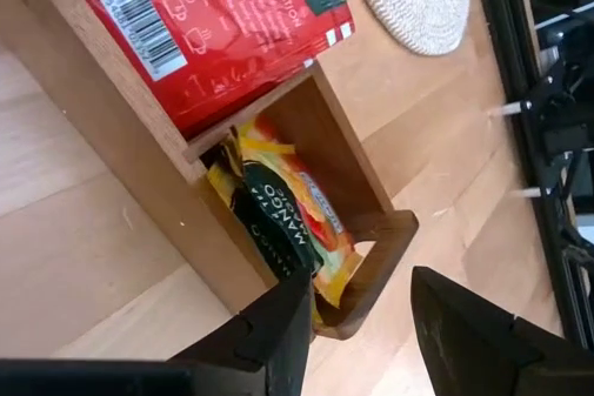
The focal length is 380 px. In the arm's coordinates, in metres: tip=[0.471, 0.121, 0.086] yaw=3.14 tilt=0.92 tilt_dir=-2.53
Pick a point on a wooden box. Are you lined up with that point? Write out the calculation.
Wooden box: pixel (51, 31)
Where the gripper would land if it went straight down: (224, 277)
Offset right in the image ≈ -0.067 m
Offset up in the image ≈ 0.070 m
Image right, in the arm's axes = (cos(yaw), sin(yaw)) = (cos(3.14), sin(3.14)) = (-1.000, 0.002)
Image up, in the arm's axes = (-sin(yaw), cos(yaw)) = (-0.002, -1.000)
Move = offset right * image right + offset up * image up = -0.067 * (-1.000, 0.002) + 0.070 * (-0.002, -1.000) = (0.067, -0.070) m
Target = tip + move = (0.471, 0.121) + (0.067, -0.070) = (0.538, 0.051) m
Distance to move = sqrt(0.067^2 + (-0.070)^2) = 0.097 m
Lined up (within 0.02 m)? 0.097 >= 0.02, so no
